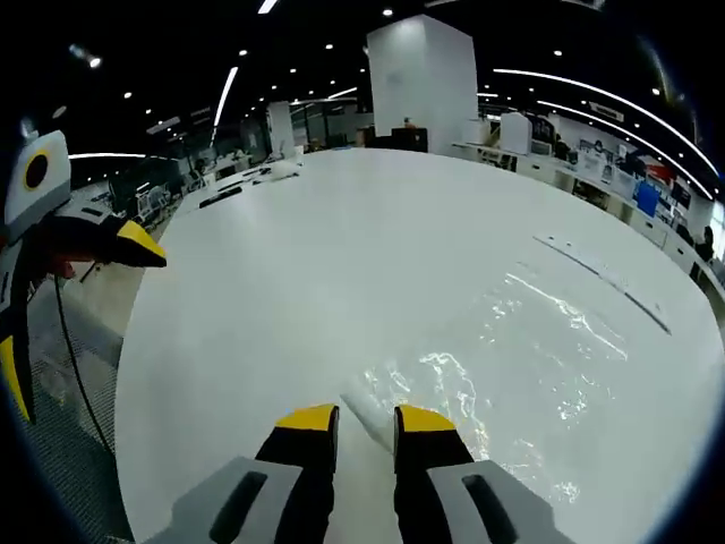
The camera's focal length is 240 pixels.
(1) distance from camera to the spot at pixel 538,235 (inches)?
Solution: 12.2 in.
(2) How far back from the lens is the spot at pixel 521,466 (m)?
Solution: 0.090 m.
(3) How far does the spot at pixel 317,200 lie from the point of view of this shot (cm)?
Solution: 48.5 cm.
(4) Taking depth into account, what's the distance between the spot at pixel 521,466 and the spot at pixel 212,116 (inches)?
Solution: 260.4 in.
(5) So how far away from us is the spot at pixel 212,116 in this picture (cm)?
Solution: 362.6 cm.
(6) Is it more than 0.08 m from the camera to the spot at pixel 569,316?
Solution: Yes.
